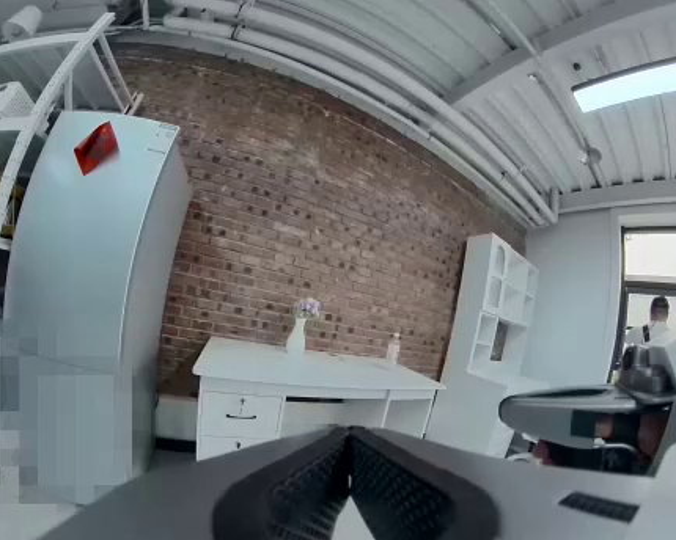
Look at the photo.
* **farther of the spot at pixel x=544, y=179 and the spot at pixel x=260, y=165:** spot at pixel x=544, y=179
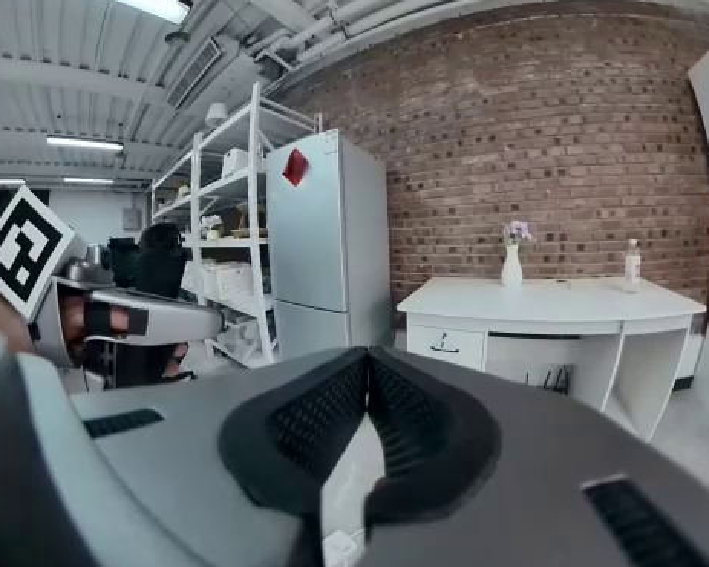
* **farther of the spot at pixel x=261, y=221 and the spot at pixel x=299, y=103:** spot at pixel x=299, y=103
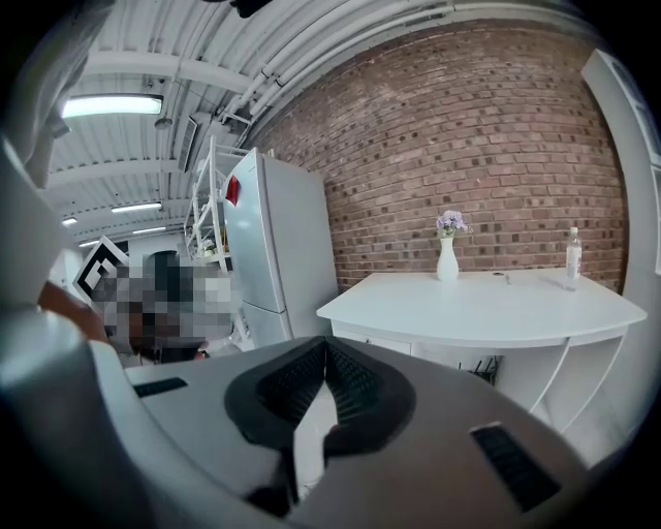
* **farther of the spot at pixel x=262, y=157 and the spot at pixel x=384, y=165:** spot at pixel x=384, y=165
